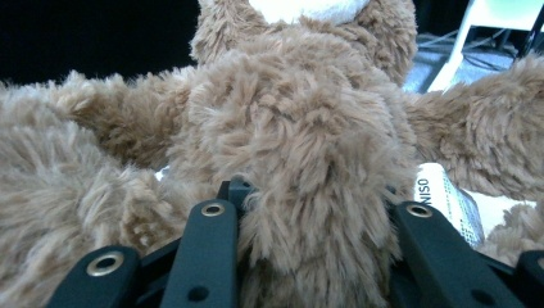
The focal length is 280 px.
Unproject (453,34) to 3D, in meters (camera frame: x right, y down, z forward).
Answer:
(1.203, -0.791, 1.829)

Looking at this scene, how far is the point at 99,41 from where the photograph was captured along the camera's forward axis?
90.8 cm

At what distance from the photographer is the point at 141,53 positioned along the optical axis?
3.376 feet

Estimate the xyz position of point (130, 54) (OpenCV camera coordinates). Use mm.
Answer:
(-509, -357, 999)

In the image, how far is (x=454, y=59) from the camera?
5.373 ft

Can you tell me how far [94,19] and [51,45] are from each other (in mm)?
148

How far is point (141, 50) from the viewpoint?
1025 mm

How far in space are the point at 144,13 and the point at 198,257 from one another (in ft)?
3.73

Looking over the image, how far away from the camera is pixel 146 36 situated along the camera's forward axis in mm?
1017

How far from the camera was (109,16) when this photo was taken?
2.958 feet

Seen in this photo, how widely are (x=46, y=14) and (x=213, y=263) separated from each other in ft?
3.39

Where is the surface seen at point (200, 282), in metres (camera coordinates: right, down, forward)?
(-0.013, 0.025, 0.053)

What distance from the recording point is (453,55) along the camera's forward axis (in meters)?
1.64

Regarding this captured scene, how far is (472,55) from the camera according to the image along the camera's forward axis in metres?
1.72

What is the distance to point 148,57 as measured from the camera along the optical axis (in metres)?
1.05
